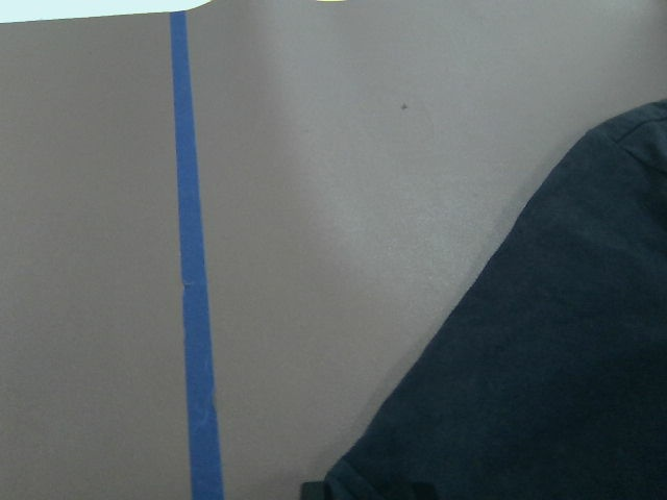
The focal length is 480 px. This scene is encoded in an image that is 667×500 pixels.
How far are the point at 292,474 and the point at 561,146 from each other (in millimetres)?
217

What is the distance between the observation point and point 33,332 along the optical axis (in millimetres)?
186

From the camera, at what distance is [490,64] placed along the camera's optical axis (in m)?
0.303

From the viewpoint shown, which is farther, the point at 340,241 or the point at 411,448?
the point at 340,241

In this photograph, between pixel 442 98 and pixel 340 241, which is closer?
pixel 340 241

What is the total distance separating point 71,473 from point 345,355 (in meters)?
0.101

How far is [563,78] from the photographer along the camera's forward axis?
0.299 meters

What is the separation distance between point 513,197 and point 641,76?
14.9 cm

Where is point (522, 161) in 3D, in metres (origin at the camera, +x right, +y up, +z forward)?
(0.099, 0.048, 0.255)

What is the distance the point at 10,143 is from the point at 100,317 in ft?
0.389

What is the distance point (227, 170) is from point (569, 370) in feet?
0.574

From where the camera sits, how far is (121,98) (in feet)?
0.874

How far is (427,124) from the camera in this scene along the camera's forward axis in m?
0.268

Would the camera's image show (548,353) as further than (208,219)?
No

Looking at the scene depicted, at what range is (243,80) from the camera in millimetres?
280

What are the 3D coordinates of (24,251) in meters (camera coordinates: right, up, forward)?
(-0.133, 0.001, 0.207)

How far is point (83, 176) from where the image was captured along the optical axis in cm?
23.3

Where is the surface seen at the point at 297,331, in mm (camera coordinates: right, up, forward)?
(-15, -31, 193)

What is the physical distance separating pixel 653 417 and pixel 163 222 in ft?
0.692

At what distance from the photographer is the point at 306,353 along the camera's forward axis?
0.188 meters

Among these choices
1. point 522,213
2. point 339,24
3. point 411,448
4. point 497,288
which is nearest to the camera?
point 411,448

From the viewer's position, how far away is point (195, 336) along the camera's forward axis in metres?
0.189

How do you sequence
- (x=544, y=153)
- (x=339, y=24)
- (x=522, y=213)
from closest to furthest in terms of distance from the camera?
(x=522, y=213) < (x=544, y=153) < (x=339, y=24)
